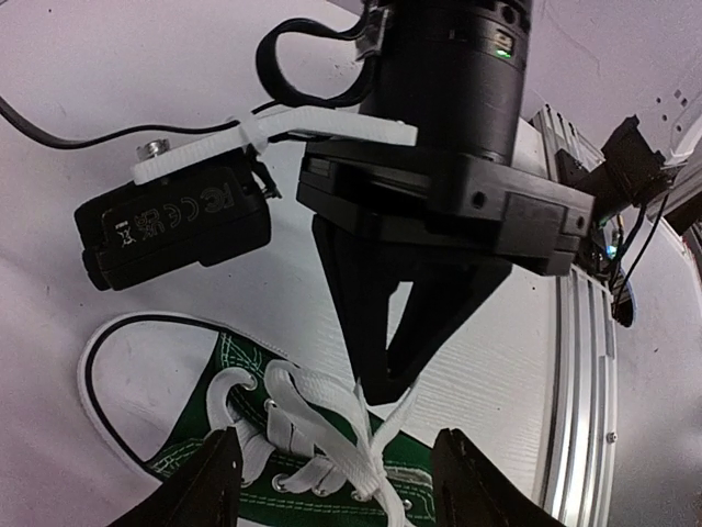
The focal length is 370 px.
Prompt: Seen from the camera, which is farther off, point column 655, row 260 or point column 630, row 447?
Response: point column 655, row 260

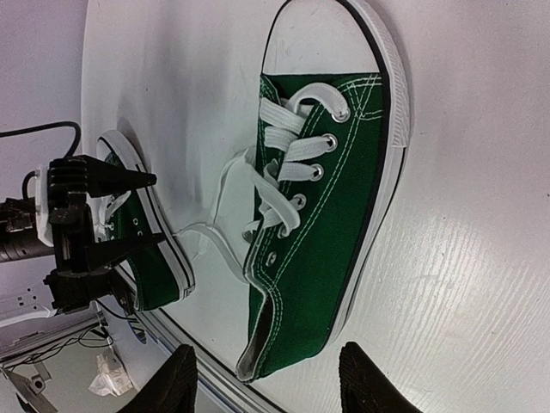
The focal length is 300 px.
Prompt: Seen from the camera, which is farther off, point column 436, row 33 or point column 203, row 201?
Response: point column 203, row 201

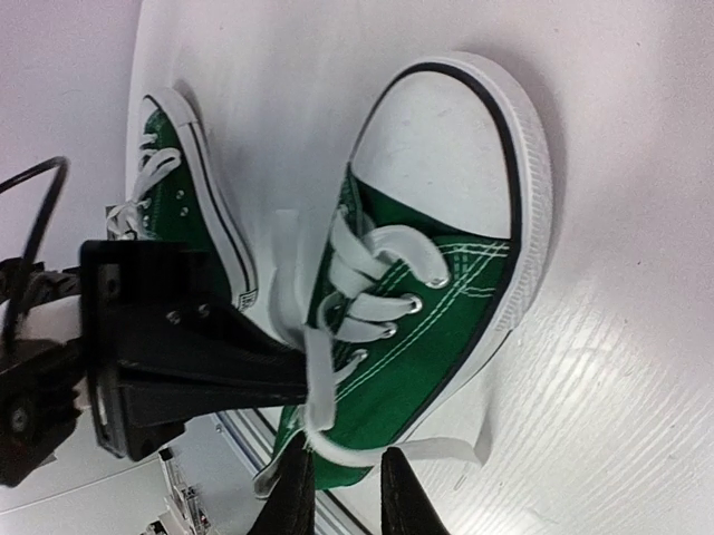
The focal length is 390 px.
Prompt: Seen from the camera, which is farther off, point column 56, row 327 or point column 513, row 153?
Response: point column 56, row 327

